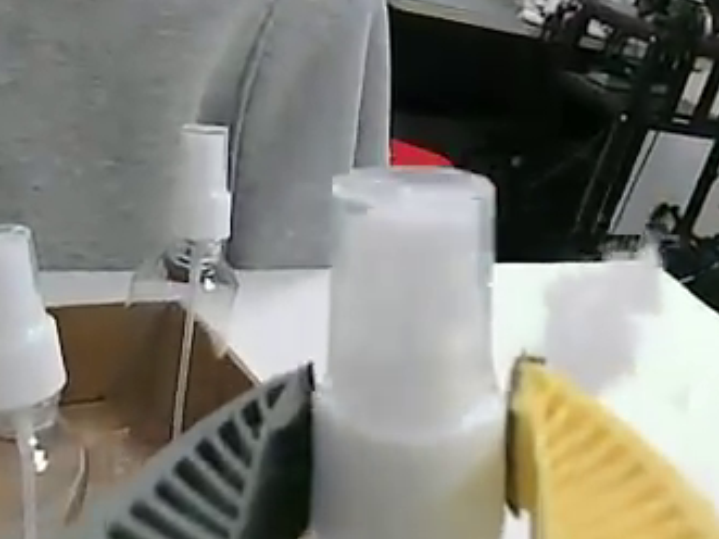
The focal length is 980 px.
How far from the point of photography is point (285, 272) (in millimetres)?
621

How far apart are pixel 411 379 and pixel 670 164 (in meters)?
2.460

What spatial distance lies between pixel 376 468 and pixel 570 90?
78.37 inches

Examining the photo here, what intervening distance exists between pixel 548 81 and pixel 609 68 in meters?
0.135

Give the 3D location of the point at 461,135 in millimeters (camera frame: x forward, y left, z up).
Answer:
(2085, -220, 287)

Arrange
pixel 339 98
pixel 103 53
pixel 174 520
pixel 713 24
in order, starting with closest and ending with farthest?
pixel 174 520, pixel 103 53, pixel 339 98, pixel 713 24

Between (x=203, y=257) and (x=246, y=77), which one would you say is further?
(x=246, y=77)

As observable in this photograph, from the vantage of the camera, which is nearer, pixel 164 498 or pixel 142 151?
pixel 164 498

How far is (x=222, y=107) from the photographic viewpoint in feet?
1.750

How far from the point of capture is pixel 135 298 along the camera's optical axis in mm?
385

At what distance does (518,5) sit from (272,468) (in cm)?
215.2

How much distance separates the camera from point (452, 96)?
205.6 centimetres

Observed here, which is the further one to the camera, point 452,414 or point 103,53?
point 103,53

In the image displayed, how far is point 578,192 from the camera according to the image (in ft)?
6.995

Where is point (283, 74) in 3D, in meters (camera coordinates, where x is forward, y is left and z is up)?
(0.540, 0.042, 0.108)

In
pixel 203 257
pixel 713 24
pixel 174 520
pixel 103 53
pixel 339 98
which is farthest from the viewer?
pixel 713 24

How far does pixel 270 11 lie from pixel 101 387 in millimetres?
211

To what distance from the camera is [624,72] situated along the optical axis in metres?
2.018

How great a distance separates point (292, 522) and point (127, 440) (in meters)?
0.340

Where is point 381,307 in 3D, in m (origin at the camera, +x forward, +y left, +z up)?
(0.107, -0.002, -0.004)

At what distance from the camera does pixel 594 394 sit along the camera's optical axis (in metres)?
0.579

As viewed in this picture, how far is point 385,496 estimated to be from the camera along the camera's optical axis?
0.353 ft

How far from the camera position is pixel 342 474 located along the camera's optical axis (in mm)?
110
